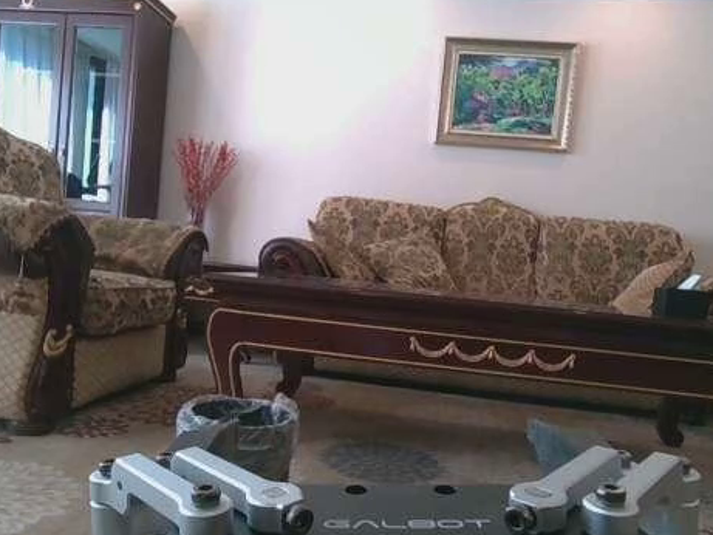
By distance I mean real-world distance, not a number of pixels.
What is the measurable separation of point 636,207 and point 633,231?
35.9 centimetres

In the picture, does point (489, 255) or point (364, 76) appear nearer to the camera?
point (489, 255)

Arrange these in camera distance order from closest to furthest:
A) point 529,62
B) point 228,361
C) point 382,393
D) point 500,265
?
1. point 228,361
2. point 382,393
3. point 500,265
4. point 529,62

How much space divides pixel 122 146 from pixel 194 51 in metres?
0.855

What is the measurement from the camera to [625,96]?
3611 millimetres

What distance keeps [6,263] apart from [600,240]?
2.846m

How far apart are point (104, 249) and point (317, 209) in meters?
1.467

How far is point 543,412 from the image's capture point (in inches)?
102.02

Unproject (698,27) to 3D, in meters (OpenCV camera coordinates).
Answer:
(1.987, -1.398, 3.558)

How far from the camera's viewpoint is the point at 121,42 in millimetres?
3674

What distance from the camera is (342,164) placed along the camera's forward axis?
3.876m

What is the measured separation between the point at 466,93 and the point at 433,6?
0.576 metres

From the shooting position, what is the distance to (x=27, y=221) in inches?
61.66

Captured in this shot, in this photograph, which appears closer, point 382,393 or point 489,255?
point 382,393

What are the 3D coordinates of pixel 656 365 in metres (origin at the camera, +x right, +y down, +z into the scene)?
(0.808, 0.266, 1.616)

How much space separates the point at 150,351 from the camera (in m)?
2.330

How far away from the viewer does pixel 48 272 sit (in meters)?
1.705

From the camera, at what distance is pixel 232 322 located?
1.797m

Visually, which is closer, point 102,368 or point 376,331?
point 376,331

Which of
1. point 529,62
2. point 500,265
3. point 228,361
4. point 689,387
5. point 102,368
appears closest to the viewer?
point 689,387

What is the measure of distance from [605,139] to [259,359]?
7.845 feet

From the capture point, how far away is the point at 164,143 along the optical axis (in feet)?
13.301

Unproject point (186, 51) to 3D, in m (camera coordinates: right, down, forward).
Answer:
(-1.120, -1.419, 4.039)
